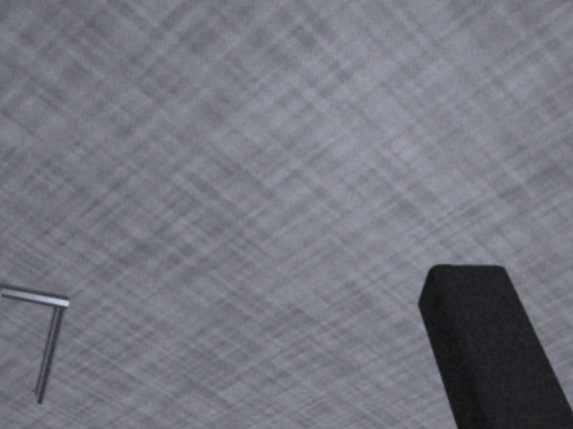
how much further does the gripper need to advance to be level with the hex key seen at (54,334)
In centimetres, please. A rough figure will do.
That'd be 10 centimetres.
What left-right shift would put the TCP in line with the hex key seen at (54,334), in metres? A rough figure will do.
Around 0.05 metres left.
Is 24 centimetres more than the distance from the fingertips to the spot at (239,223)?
yep
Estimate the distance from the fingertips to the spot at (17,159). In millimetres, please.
Approximately 141 millimetres.
